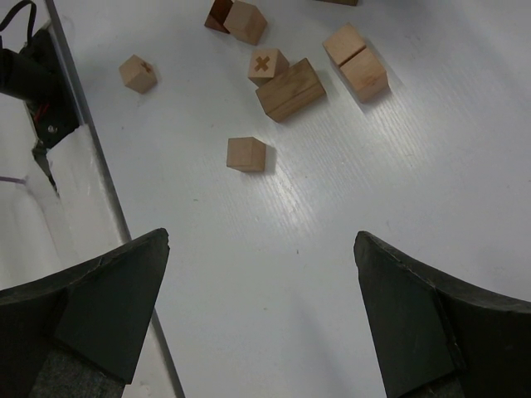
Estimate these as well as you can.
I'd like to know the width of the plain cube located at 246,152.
Maybe 39 mm.
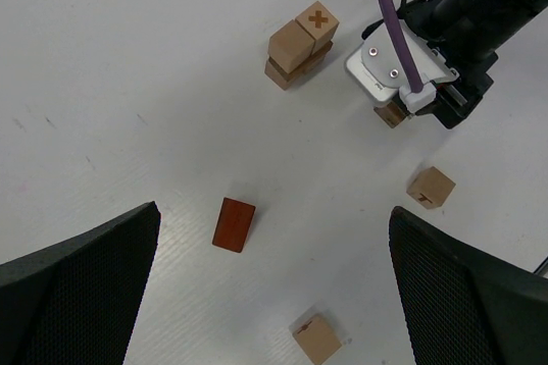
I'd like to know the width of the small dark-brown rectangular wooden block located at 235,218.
Maybe 29 mm.
